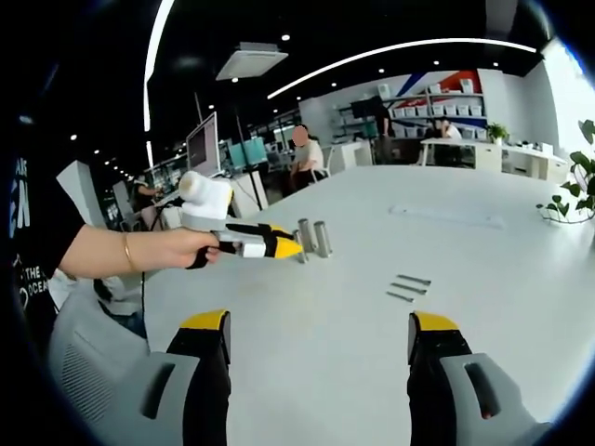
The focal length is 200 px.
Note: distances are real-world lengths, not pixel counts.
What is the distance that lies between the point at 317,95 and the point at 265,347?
259.66 inches

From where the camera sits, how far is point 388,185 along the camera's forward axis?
667 millimetres

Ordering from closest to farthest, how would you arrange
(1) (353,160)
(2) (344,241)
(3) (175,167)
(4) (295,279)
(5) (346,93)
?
1. (4) (295,279)
2. (2) (344,241)
3. (1) (353,160)
4. (3) (175,167)
5. (5) (346,93)

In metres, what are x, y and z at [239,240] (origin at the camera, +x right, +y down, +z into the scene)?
(-0.095, 0.018, 0.254)

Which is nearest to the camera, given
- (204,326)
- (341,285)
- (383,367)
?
(204,326)

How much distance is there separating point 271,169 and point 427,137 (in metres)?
3.823

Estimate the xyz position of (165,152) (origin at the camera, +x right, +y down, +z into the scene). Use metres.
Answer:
(-3.912, -2.011, 3.988)

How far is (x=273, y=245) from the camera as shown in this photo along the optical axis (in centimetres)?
28.0

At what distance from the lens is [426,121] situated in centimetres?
383.9

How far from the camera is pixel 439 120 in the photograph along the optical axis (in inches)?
139.35

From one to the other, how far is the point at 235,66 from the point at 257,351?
3.616m

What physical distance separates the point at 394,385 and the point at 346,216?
0.414 metres

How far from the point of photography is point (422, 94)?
3606 millimetres

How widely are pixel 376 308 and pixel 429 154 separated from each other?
3.703m

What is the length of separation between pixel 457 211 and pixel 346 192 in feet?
1.264

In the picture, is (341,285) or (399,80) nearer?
(341,285)

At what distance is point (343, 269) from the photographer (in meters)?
0.310

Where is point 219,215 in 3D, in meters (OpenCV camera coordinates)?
(-0.113, -0.015, 0.229)

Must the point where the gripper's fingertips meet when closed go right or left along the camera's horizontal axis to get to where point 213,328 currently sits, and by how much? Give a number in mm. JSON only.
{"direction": "left", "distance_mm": 69}

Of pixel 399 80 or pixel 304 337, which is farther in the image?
pixel 399 80

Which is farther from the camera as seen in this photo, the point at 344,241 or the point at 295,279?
the point at 344,241

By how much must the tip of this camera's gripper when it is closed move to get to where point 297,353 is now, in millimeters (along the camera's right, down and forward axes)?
(-17, 80, 63)

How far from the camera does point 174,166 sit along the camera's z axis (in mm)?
4118

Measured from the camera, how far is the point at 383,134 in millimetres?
3590

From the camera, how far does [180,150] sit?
4325mm

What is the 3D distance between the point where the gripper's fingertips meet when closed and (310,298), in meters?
0.147

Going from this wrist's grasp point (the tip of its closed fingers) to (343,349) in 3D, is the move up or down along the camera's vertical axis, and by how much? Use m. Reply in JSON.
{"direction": "down", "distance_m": 0.071}
